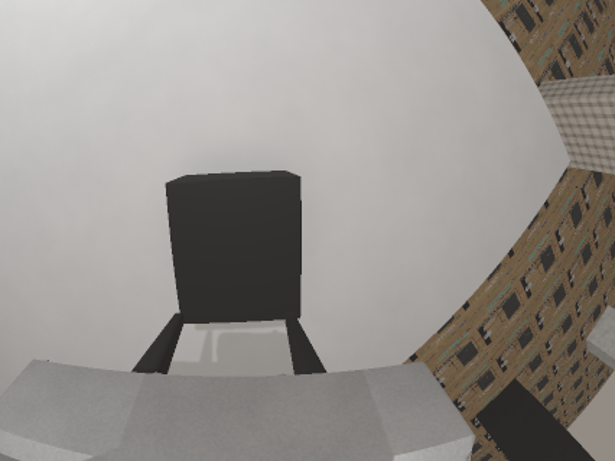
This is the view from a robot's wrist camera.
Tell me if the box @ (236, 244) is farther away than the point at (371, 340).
nope
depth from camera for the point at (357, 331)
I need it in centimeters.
33.0 centimeters
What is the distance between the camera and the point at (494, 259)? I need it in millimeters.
347 millimeters
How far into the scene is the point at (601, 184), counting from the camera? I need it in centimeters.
164.6 centimeters
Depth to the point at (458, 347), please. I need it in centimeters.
163.0 centimeters
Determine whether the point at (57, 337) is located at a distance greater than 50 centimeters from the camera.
nope
